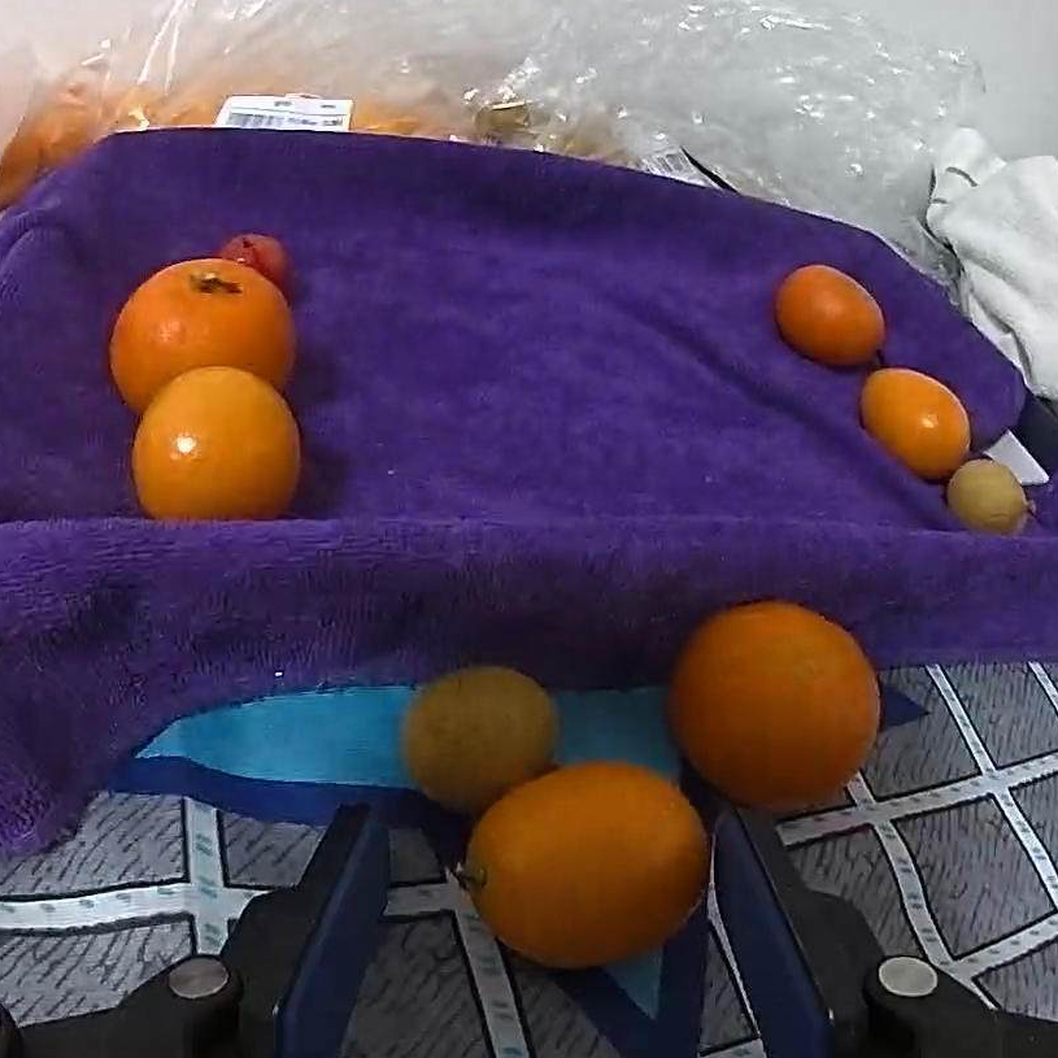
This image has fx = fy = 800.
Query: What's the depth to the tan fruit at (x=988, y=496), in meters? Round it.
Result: about 0.21 meters
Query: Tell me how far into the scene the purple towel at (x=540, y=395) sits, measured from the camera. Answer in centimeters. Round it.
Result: about 21 centimeters
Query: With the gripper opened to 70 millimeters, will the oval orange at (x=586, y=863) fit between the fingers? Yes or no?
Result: yes
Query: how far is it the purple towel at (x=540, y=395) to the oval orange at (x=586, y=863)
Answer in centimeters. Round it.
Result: about 14 centimeters
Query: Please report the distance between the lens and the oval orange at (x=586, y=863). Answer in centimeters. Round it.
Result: about 11 centimeters
